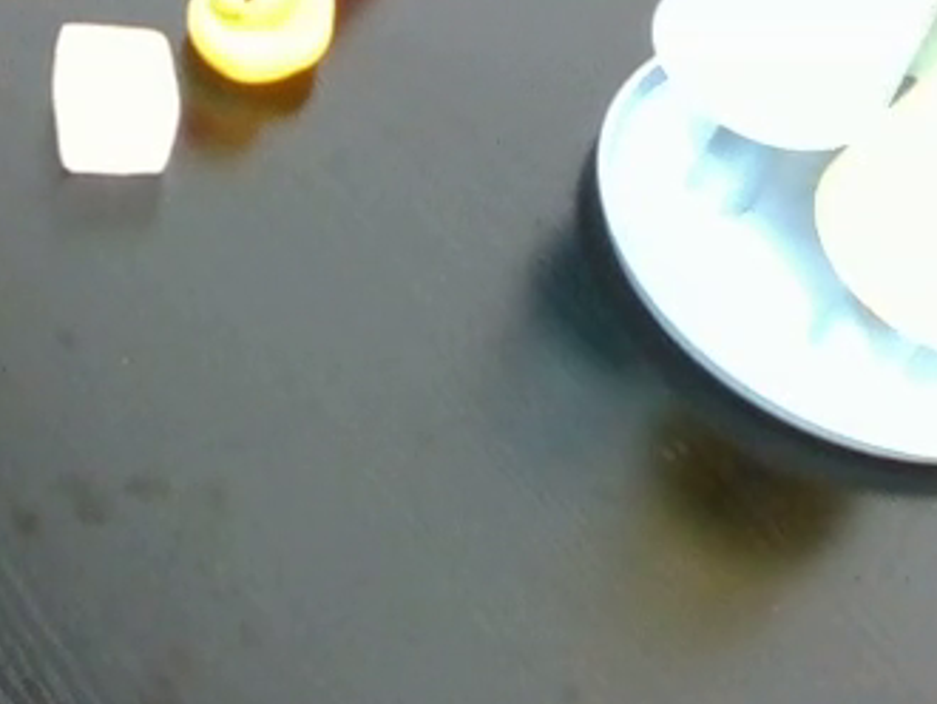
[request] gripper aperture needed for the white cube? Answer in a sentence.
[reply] To fit around the white cube, the fingers should spread 40 millimetres.
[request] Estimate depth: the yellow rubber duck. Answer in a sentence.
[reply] The distance between the lens and the yellow rubber duck is 586 millimetres.
